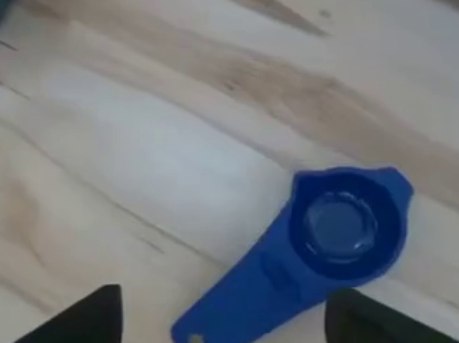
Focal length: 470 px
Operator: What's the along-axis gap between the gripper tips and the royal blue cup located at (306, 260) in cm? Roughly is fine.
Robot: 9 cm
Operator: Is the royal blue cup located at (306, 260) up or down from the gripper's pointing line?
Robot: down
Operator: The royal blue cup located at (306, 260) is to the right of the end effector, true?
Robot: yes
